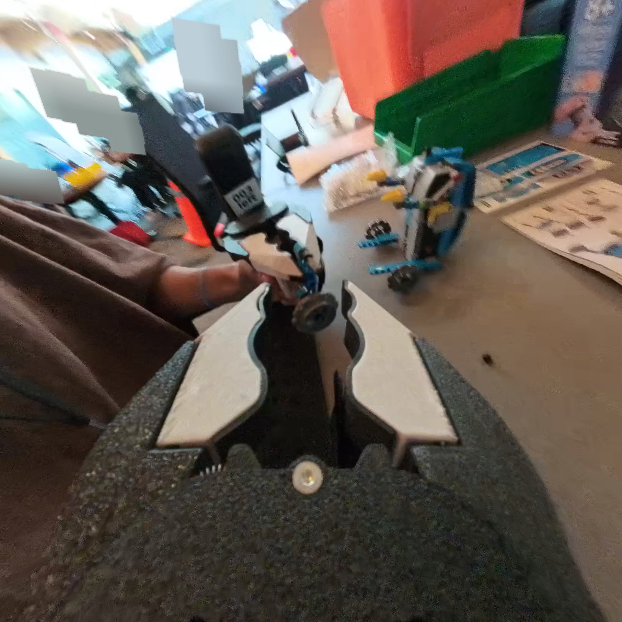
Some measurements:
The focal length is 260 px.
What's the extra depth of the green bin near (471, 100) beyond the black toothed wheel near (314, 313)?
21.1 cm
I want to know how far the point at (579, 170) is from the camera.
36.5 cm
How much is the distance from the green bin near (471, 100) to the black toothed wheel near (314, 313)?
46.7 cm
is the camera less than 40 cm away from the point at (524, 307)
Yes
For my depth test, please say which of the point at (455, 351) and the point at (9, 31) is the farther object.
The point at (9, 31)
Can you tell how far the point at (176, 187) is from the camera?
212.1 cm
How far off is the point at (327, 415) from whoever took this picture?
26.3 cm
